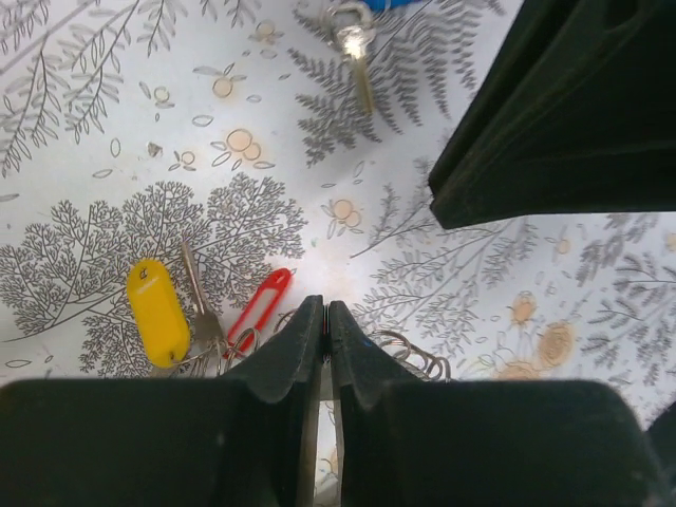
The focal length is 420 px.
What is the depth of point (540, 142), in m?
0.11
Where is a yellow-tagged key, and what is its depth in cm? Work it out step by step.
Position in the image: (153, 300)
Opposite edges: (135, 320), (180, 305)
Size in pixels = sqrt((180 - 135)**2 + (320 - 305)**2) = 47 px
Real size ~ 2.0 cm
Distance = focal length * real size / size in pixels = 420 * 2.0 / 47 = 17.9 cm
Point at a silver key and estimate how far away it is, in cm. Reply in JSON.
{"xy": [353, 39], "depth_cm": 20.2}
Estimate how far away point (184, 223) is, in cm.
18.8
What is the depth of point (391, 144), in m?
0.21
